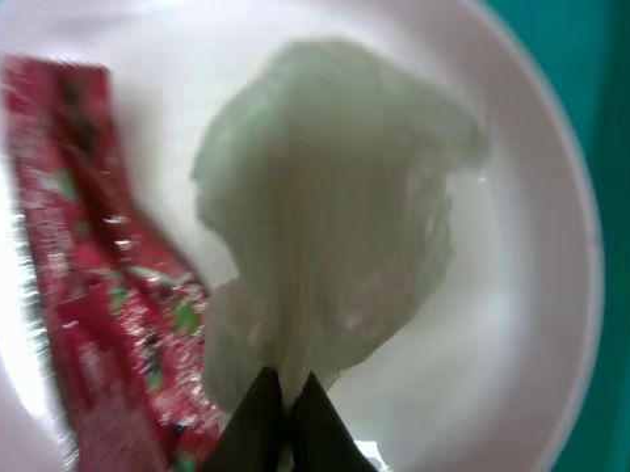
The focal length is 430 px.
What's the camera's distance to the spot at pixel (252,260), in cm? 12.2 cm.
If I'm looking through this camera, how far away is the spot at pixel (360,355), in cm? 12.6 cm.
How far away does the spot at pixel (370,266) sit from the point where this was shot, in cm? 11.9 cm.
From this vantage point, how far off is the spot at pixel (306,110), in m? 0.117 m.
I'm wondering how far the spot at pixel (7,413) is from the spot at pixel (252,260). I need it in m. 0.094 m.
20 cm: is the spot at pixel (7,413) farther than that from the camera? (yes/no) No.
